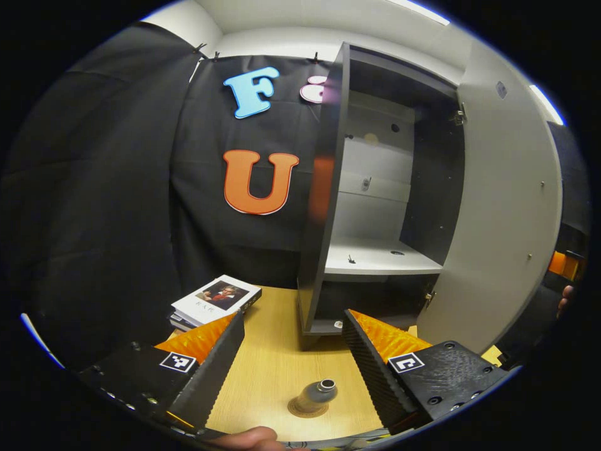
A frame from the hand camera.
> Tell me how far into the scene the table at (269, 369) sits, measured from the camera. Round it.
38 cm
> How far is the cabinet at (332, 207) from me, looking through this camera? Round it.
34 cm
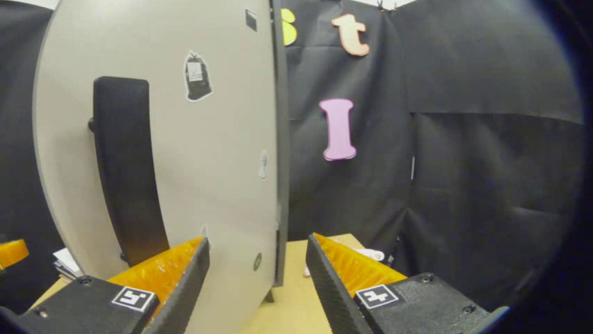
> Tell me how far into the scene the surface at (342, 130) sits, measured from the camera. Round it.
77 cm
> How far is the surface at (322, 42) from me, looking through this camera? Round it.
72 cm
